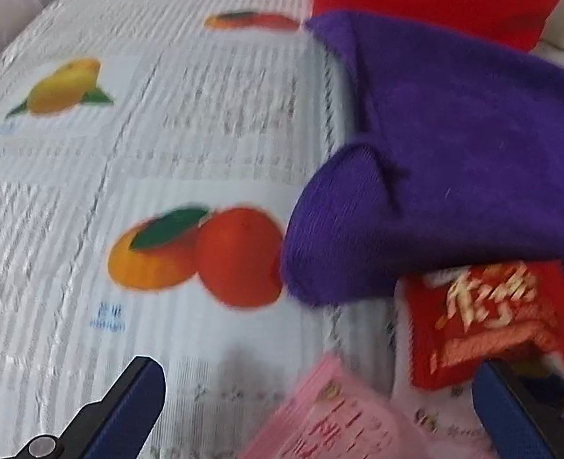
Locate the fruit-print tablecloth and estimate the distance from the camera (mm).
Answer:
(78,201), 193 millimeters
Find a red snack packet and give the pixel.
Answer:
(484,320)
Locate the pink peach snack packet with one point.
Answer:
(366,458)
